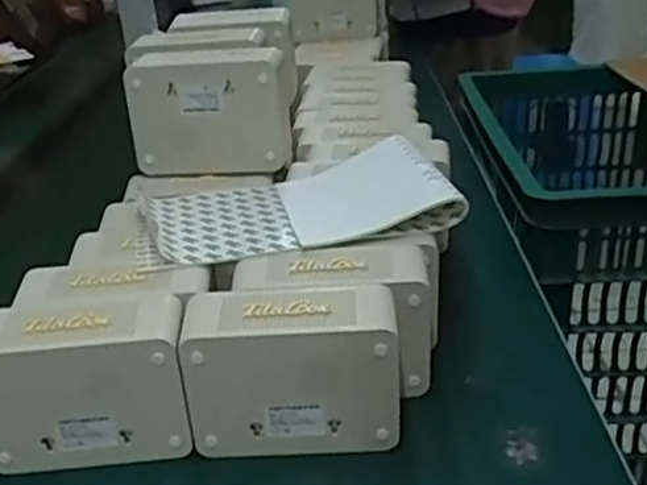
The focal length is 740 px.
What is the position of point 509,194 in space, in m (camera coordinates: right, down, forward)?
(0.194, -0.050, 0.785)

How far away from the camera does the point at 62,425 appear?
48.5 centimetres

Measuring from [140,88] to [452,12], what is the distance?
101.4 centimetres

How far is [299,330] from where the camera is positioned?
0.459 m

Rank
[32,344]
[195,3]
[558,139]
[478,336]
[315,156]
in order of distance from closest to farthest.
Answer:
[32,344] → [478,336] → [315,156] → [558,139] → [195,3]

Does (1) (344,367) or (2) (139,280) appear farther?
(2) (139,280)

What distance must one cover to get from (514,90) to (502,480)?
29.11 inches

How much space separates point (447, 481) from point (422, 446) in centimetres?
3.1

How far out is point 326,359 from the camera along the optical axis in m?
0.467

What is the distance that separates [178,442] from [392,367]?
155mm

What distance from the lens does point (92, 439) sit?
1.617ft

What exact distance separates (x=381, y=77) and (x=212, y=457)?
576 mm

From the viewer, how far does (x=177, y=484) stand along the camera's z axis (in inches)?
19.27

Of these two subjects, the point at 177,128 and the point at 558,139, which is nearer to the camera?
the point at 177,128

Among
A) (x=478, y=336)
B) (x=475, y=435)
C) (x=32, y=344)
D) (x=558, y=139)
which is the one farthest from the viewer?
(x=558, y=139)

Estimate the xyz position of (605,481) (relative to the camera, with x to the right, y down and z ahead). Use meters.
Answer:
(0.174, 0.148, 0.466)

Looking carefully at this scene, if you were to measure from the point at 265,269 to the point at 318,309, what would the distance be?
0.068 meters

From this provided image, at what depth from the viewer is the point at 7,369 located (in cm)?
45.8

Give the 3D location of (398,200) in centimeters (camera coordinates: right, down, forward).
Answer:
(6.3, -3.5, 62.4)

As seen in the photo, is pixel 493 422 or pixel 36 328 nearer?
pixel 36 328

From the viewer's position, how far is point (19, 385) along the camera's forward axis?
0.466 metres

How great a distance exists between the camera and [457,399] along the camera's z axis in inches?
21.36

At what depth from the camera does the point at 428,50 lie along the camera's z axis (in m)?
1.363
